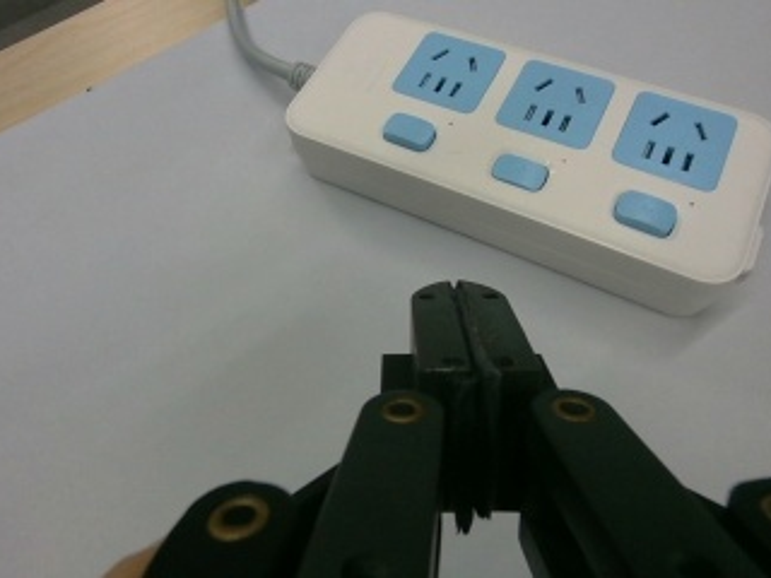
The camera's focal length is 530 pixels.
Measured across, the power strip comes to 0.074m.
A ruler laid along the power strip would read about 0.168m.
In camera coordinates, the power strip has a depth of 0.181m.
